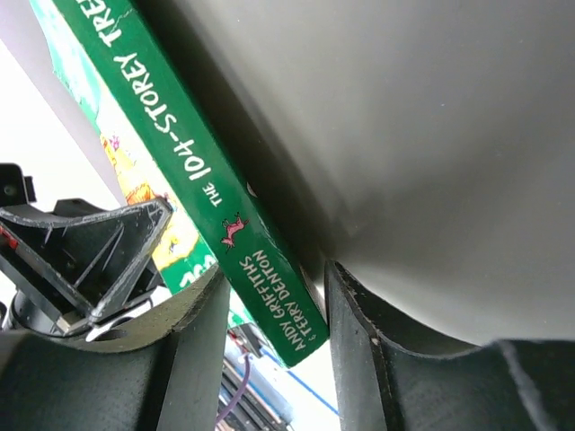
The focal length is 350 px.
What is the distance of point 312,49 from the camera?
0.090 meters

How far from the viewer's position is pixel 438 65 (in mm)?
69

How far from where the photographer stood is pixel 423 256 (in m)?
0.106

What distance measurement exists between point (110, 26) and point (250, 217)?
0.081m

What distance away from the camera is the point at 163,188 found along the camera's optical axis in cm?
19.8

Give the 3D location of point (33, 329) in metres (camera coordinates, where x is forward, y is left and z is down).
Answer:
(0.237, 0.173, 0.075)

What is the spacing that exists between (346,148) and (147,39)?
0.079 metres

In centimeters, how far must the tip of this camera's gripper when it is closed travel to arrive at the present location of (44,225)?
17.0

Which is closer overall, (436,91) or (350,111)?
(436,91)

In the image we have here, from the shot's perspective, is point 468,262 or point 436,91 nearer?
point 436,91

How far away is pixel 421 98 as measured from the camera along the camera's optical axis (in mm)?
76

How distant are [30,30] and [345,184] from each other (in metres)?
0.383

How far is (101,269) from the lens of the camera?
0.732ft

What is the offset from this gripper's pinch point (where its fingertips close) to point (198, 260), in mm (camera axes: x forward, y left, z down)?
(52, 47, 4)

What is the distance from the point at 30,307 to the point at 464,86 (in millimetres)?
283

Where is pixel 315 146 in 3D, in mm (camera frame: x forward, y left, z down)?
(113, -9, -23)

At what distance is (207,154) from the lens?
0.126 metres

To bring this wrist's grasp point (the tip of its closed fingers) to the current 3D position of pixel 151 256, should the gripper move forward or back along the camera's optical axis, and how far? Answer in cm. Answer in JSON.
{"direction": "forward", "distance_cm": 6.7}

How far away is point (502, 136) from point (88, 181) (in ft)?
2.208

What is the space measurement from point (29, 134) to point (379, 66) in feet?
2.121

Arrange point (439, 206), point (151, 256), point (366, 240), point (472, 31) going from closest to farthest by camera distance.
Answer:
point (472, 31) → point (439, 206) → point (366, 240) → point (151, 256)

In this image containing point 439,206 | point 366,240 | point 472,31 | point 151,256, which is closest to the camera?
point 472,31

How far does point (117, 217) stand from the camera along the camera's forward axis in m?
0.215

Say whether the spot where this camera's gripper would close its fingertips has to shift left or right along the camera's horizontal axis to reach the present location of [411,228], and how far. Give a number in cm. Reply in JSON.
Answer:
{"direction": "right", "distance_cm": 4.0}

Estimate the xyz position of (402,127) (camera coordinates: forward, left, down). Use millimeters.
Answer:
(84, -28, -22)

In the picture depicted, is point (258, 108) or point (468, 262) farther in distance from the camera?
point (258, 108)

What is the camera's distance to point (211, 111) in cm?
15.1
